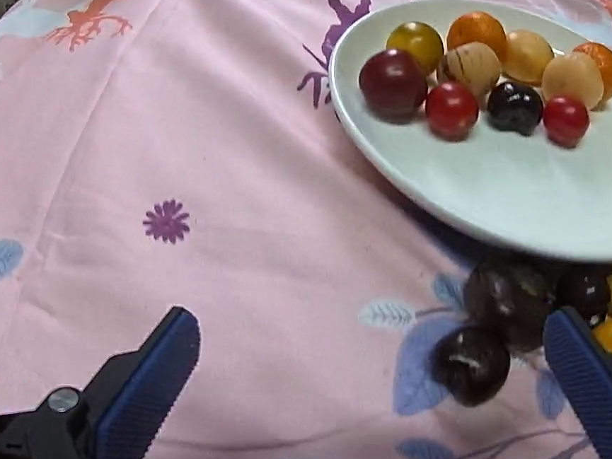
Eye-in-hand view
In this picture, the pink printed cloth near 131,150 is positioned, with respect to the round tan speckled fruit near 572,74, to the left.
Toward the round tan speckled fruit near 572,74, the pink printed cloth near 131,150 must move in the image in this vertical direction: up.
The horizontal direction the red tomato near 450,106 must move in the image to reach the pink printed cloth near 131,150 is left.
